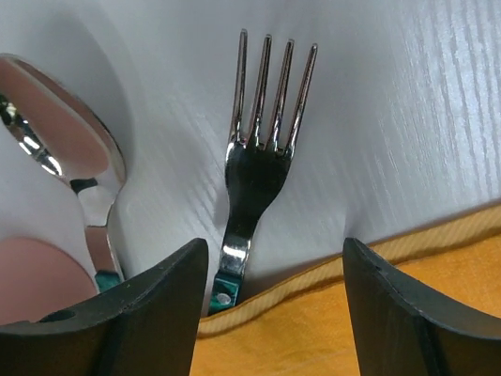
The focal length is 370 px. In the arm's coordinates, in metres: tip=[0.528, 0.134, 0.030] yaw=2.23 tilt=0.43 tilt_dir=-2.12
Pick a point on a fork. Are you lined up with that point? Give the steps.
Fork: pixel (258, 162)
Spot straight below the gripper: (276, 235)
Offset right in the picture: about -0.006 m
Offset up in the picture: about 0.033 m
Picture right, in the arm's axes = (cos(yaw), sin(yaw)) = (cos(2.23), sin(2.23)) = (-0.612, 0.790)
Picture up, in the arm's axes = (-sin(yaw), cos(yaw)) = (-0.790, -0.612)
Move = offset right * picture right + offset up * picture up = -0.006 * (-0.612, 0.790) + 0.033 * (-0.790, -0.612) = (-0.022, -0.025) m
New position = tip + move = (0.528, 0.134) + (-0.022, -0.025) = (0.506, 0.109) m
Distance to move = sqrt((-0.022)^2 + (-0.025)^2) = 0.033 m
Lined up (within 0.02 m)? 0.033 >= 0.02, so no
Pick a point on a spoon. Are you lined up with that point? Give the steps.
Spoon: pixel (58, 143)
Spot straight below the gripper: (276, 235)
Offset right in the picture: about -0.070 m
Offset up in the picture: about 0.044 m
Picture right, in the arm's axes = (cos(yaw), sin(yaw)) = (cos(2.23), sin(2.23)) = (-0.612, 0.790)
Picture up, in the arm's axes = (-sin(yaw), cos(yaw)) = (-0.790, -0.612)
Move = offset right * picture right + offset up * picture up = -0.070 * (-0.612, 0.790) + 0.044 * (-0.790, -0.612) = (0.008, -0.082) m
New position = tip + move = (0.528, 0.134) + (0.008, -0.082) = (0.536, 0.052) m
Distance to move = sqrt(0.008^2 + (-0.082)^2) = 0.082 m
Lined up (within 0.02 m)? 0.082 >= 0.02, so no
